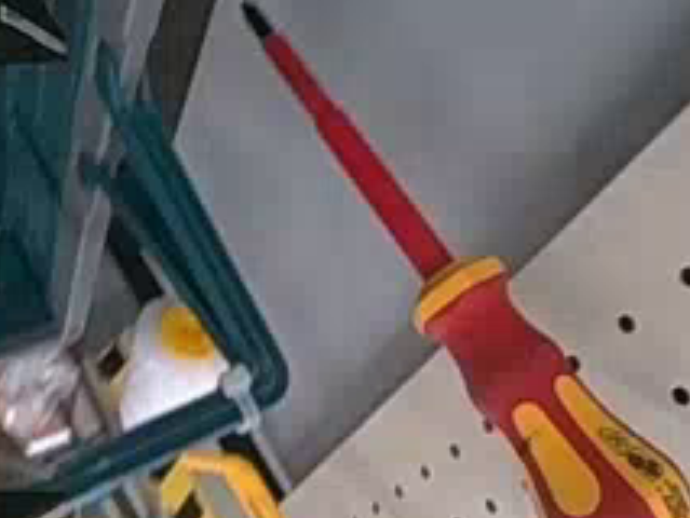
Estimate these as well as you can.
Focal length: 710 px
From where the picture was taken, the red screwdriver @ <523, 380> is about 15.0 centimeters away.
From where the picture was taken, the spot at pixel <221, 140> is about 47.0 centimeters away.
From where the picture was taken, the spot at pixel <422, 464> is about 33.9 centimeters away.
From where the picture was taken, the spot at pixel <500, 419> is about 15.3 centimeters away.
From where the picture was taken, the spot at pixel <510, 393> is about 15.0 centimeters away.
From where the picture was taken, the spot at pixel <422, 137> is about 32.7 centimeters away.
